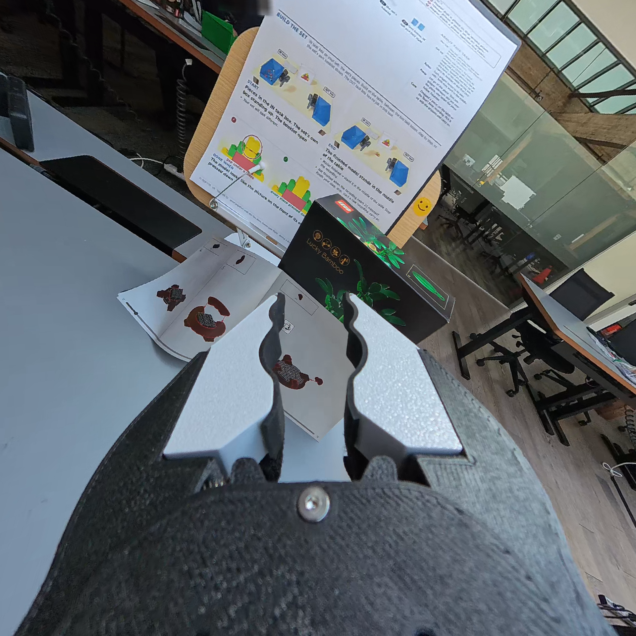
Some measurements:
Quick one: point (525, 165) nearer the lens than point (326, 341)?
[1] Yes
[2] No
-> [2]
Quick one: point (151, 529) nearer the lens than point (468, 332)?
[1] No
[2] Yes
-> [2]
Quick one: point (578, 287) nearer the lens than point (92, 258)?
[1] Yes
[2] No
-> [2]
How far off is point (502, 241) from whoever took this picture?
[1] 1.6m
[2] 2.4m
[3] 3.8m
[4] 6.0m
-> [3]
Point (151, 529) to point (578, 287), how far?
[1] 0.3m
[2] 1.5m
[3] 0.7m
[4] 3.2m
-> [4]
